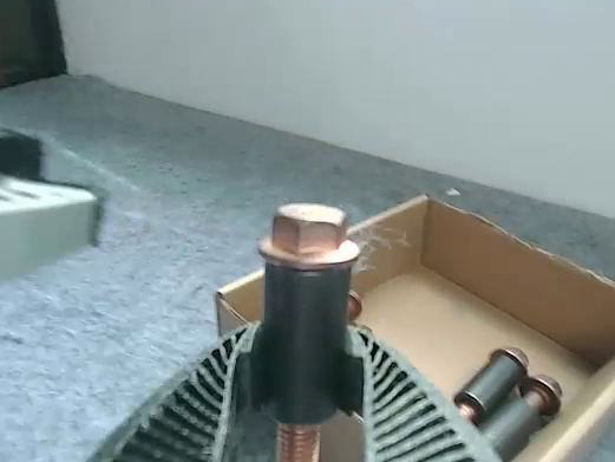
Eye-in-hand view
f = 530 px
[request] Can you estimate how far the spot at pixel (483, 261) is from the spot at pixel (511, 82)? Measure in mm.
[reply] That's roughly 179 millimeters.
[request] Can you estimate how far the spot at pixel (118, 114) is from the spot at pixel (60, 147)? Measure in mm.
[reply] That's roughly 98 millimeters.
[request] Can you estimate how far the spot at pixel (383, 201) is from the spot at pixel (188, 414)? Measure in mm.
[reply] That's roughly 355 millimeters.
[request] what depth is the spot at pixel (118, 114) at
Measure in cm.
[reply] That's 60.2 centimeters.
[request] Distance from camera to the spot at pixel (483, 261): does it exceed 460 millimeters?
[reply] Nope.
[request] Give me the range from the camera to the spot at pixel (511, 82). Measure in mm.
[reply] It's roughly 415 millimeters from the lens.
